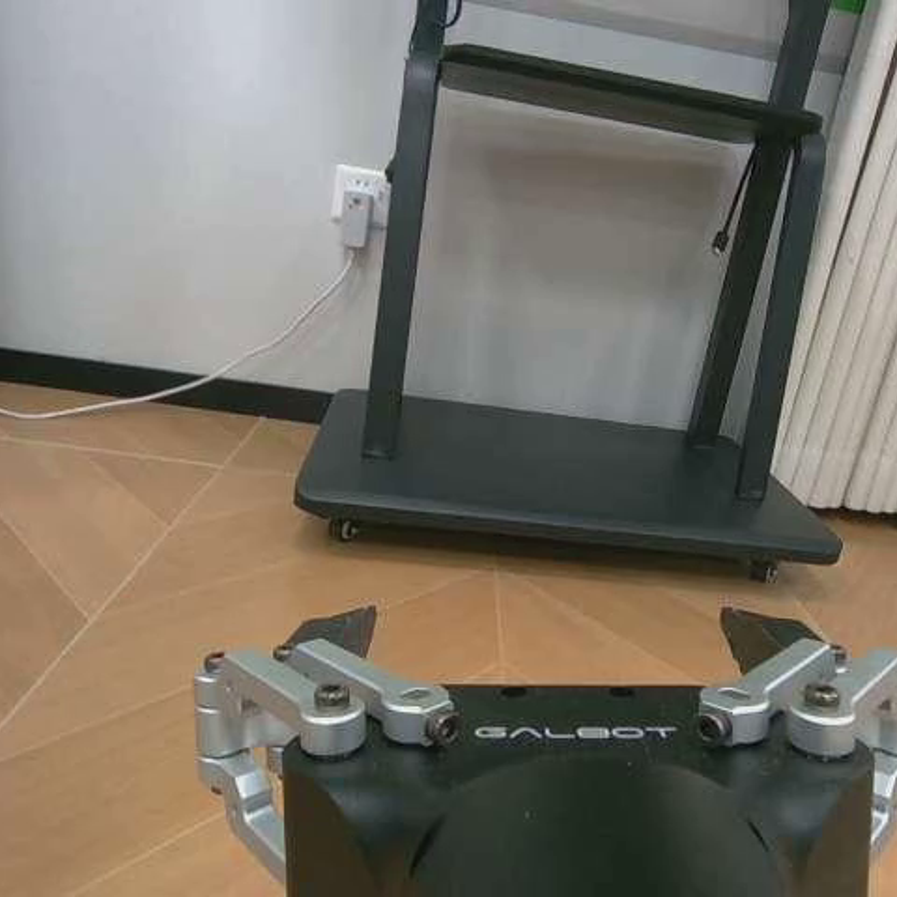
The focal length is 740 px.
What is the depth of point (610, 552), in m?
1.005
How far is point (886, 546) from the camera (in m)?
1.185
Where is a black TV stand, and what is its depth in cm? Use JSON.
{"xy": [393, 458], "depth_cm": 96.8}
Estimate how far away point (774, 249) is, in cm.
116.7
